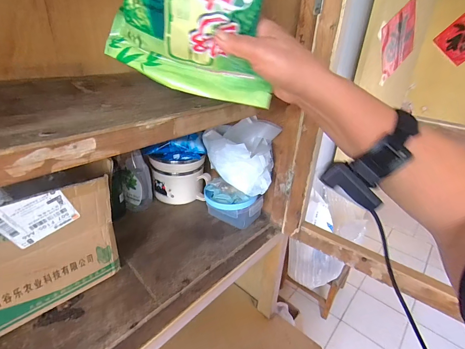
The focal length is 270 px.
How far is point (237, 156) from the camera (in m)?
0.54
